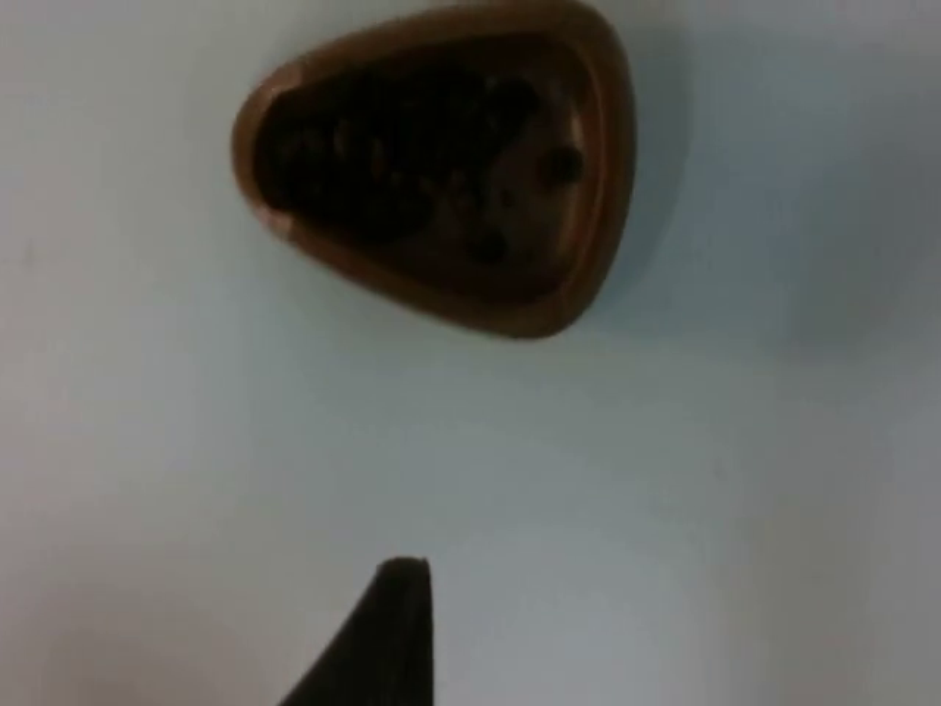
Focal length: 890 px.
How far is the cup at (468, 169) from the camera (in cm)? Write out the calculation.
Actual size ≈ 9.7 cm
Opposite edges: (233, 169), (634, 169)
Size in pixels = 634 − 233 = 401 px
Depth = focal length × actual size ÷ size in pixels = 890 × 9.7 ÷ 401 = 21.5 cm
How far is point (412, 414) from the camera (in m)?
0.242
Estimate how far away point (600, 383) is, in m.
0.237
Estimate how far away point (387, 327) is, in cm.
23.9
